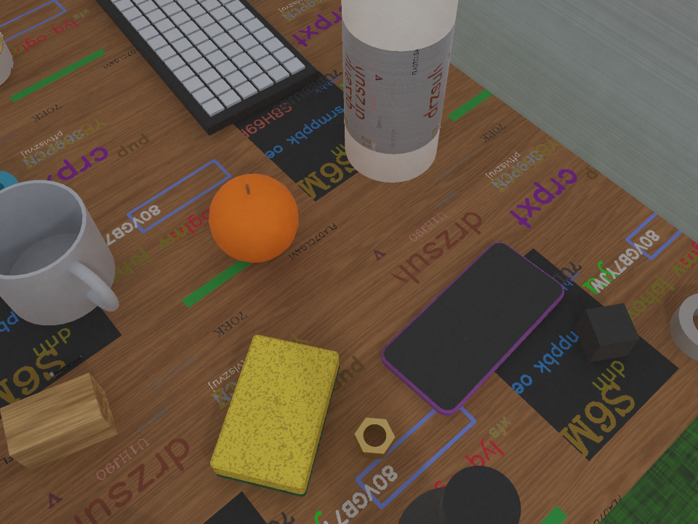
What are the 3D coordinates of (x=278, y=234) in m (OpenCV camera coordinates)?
(-0.056, -0.022, 0.558)

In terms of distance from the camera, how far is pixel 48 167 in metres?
0.660

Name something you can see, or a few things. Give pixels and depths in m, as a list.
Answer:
- phone [471,327]: 0.557 m
- mug [41,241]: 0.611 m

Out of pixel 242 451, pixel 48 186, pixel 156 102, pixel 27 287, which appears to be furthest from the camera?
pixel 156 102

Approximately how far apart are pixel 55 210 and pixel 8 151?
13.3cm

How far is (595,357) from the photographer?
0.542 m

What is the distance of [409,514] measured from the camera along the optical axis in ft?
1.139

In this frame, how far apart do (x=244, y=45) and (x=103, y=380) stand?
0.372m

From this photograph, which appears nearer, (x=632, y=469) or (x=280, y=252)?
(x=632, y=469)

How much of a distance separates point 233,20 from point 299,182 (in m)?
0.221

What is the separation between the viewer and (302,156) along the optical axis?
0.664 m

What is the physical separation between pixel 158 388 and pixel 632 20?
0.575 meters

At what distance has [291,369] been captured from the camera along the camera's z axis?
520 millimetres

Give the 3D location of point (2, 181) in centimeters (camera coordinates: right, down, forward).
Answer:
(-31.2, -7.2, 62.7)

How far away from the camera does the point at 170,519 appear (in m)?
0.490

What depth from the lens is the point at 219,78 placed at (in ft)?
2.290

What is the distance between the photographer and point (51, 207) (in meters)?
0.582

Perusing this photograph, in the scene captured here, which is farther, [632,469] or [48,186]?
[48,186]
